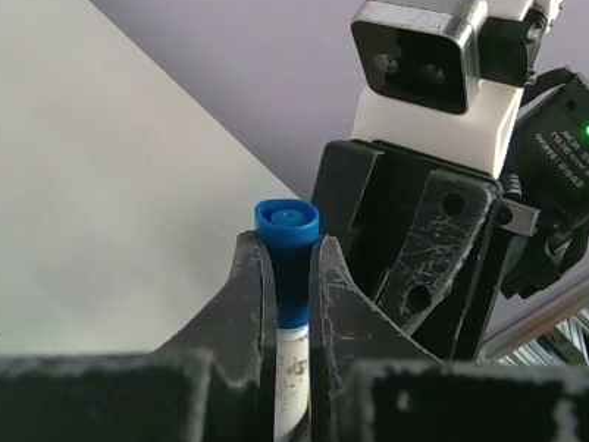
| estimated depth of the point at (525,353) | 93.4 cm |
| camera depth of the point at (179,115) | 73.9 cm |
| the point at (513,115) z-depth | 20.0 cm |
